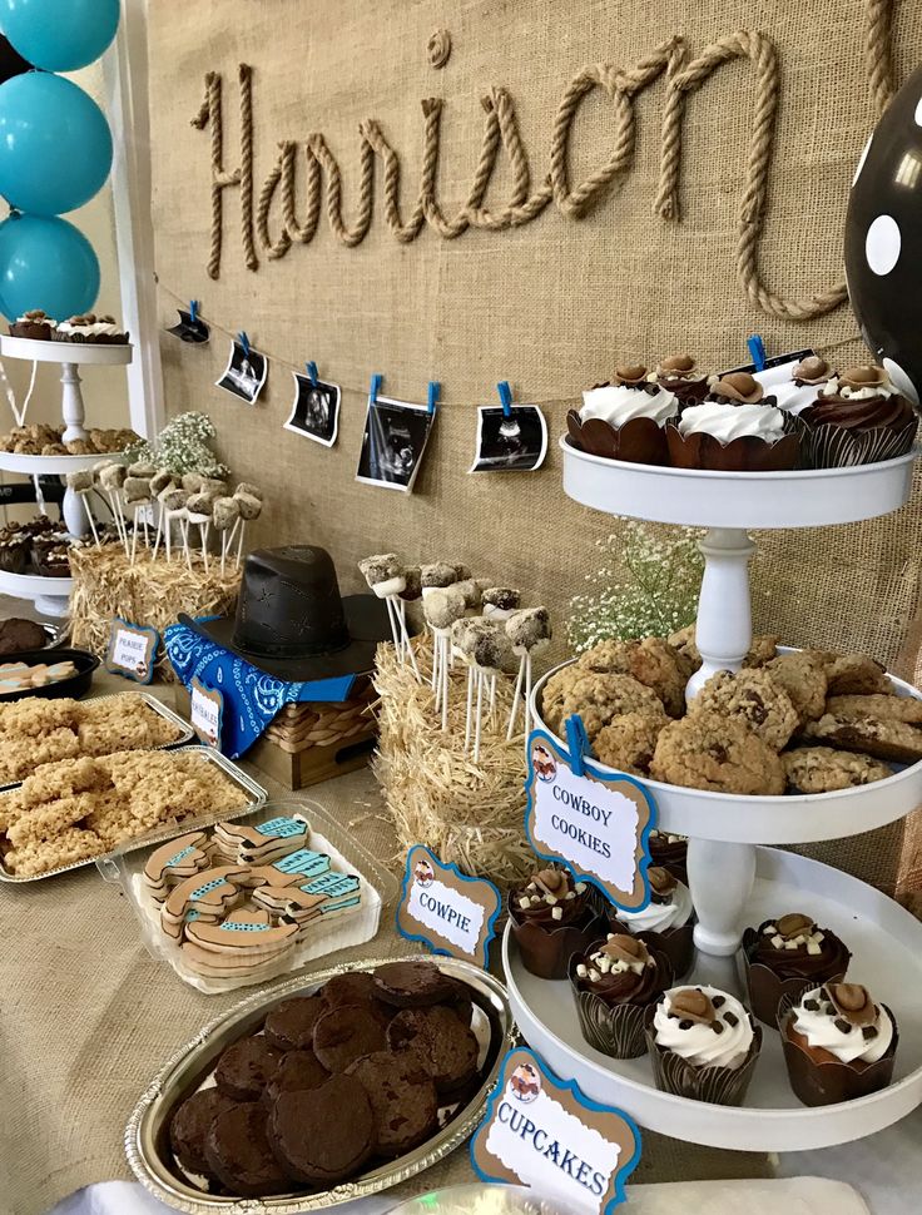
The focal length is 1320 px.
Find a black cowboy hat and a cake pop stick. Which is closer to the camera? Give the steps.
Black cowboy hat: pixel (300, 618), depth ≈ 155.4 cm
Cake pop stick: pixel (441, 633), depth ≈ 130.5 cm
Compare the depths: 130.5 < 155.4
Closer to the camera: cake pop stick
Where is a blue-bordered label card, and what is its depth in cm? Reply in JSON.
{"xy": [589, 822], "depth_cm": 92.5}
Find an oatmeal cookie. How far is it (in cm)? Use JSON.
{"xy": [717, 757], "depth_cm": 89.9}
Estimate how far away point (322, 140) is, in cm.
177.6
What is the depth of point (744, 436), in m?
0.856
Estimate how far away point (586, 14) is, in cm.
134.5
